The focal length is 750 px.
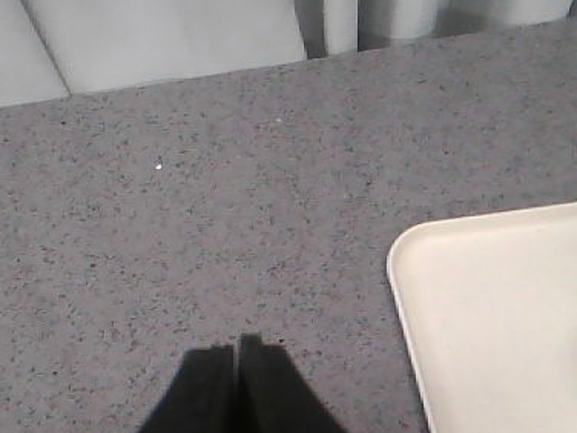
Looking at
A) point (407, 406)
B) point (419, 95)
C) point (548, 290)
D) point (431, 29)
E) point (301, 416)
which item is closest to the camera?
point (301, 416)

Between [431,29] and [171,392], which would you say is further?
[431,29]

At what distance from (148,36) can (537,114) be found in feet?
0.96

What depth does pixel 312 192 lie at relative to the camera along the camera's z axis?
0.54 m

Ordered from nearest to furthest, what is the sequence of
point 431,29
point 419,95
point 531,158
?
point 531,158 → point 419,95 → point 431,29

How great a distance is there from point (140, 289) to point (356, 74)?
0.24 meters

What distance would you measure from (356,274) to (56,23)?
28.3 centimetres

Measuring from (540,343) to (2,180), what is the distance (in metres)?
0.39

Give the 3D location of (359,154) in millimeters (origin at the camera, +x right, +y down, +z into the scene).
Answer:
(52, -45, 553)

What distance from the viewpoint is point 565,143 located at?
552mm

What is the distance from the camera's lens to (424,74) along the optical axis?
594 mm

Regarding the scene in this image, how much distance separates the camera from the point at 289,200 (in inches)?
20.95

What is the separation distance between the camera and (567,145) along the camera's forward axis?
0.55 metres

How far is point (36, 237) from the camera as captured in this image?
1.703ft

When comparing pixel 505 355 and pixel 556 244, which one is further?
pixel 556 244

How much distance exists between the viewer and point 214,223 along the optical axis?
0.52 metres

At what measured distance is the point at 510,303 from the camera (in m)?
0.48

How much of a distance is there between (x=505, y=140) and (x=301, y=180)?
0.489 ft

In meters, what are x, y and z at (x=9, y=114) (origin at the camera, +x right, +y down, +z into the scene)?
(-0.219, -0.080, 0.581)

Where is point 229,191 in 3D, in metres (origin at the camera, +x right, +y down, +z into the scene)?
(-0.042, -0.018, 0.537)

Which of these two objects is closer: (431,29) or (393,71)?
(393,71)

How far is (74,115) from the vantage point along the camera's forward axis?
0.58 meters

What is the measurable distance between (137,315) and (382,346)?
158 millimetres
